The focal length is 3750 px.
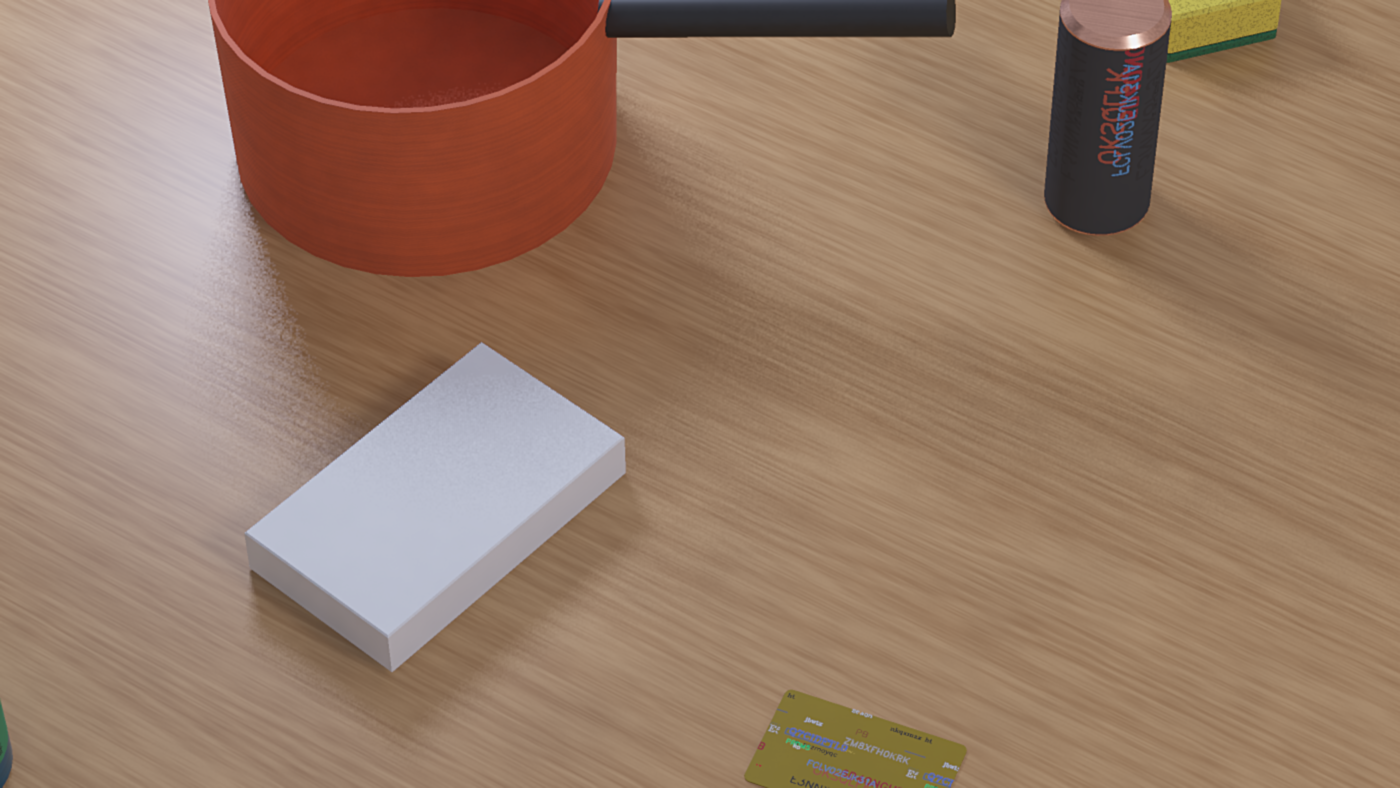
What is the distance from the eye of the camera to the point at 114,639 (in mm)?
1699

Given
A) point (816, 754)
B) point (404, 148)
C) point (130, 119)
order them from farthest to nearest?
point (130, 119)
point (404, 148)
point (816, 754)

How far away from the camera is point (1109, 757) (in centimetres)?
165.1

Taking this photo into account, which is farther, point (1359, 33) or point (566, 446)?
point (1359, 33)

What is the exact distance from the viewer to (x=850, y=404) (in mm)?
1791

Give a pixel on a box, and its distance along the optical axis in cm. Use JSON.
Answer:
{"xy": [435, 505], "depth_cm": 171.6}

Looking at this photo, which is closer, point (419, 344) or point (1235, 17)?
point (419, 344)

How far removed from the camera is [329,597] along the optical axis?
1684 mm

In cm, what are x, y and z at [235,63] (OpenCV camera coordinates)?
(-22.2, -15.8, 179.7)

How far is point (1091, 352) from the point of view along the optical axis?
5.944ft

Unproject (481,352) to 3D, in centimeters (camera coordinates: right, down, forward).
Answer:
(-10.4, -2.0, 177.9)

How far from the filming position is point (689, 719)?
5.469 feet

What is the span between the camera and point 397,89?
193.2 cm

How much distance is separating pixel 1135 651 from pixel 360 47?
1.783ft

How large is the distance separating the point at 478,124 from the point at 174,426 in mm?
204

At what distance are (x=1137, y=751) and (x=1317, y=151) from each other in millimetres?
393

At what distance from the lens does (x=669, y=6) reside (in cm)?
180.2

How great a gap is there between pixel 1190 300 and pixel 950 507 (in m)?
0.180
